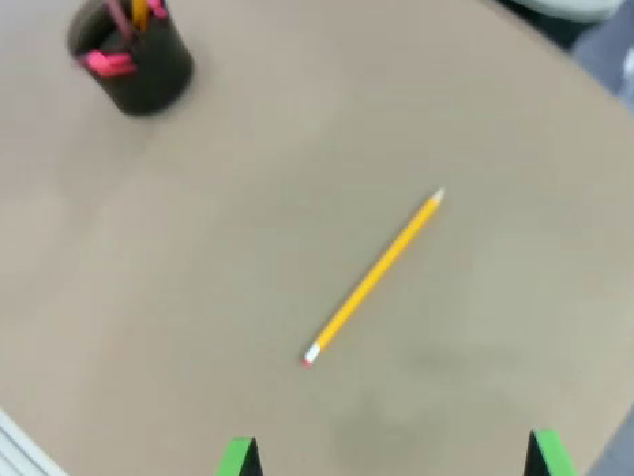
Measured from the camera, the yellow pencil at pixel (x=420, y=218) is 13.4 in away.
